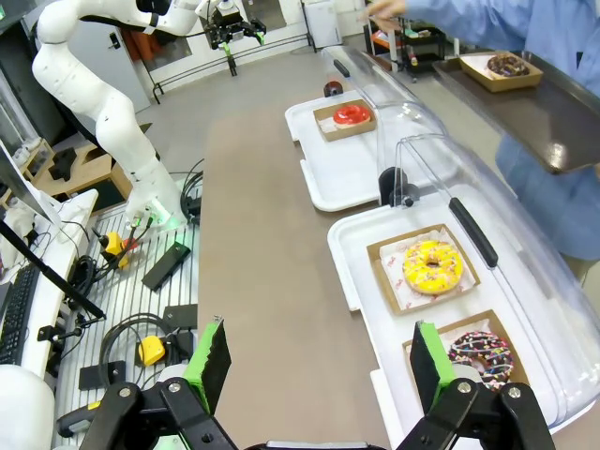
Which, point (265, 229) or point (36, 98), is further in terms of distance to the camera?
point (36, 98)

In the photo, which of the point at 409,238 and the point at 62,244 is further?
the point at 62,244

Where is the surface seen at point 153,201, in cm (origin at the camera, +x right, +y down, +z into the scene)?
(-42.6, -9.0, 91.9)

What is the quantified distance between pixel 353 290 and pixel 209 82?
3.99 meters

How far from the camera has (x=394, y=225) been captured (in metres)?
0.58

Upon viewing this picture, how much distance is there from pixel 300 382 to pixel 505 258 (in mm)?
379

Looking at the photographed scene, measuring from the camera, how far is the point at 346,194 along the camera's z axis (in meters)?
0.67

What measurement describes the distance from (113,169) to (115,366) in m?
2.17

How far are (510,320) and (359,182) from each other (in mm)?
399

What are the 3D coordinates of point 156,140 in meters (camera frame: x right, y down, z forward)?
(-1.423, -0.907, 3.061)

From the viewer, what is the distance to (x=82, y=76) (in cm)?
64.3

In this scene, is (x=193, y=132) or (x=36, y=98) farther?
(x=36, y=98)

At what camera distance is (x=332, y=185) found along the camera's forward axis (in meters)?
0.69

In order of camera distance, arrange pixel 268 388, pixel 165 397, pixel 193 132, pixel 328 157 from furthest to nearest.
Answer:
pixel 193 132, pixel 328 157, pixel 268 388, pixel 165 397

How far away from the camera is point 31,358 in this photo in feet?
2.15

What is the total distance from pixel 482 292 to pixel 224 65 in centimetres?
428.6

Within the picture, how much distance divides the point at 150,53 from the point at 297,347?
4.14 meters

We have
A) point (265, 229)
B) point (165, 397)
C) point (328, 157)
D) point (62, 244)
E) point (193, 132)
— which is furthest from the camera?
point (193, 132)

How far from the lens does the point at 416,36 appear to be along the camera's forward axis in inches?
101.44

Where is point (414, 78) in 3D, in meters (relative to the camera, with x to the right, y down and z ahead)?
(1.065, -1.434, 2.823)

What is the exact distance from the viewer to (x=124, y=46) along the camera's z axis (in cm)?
316.0

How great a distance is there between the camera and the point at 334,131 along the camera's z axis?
78.7cm

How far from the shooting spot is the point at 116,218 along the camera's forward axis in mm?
1109
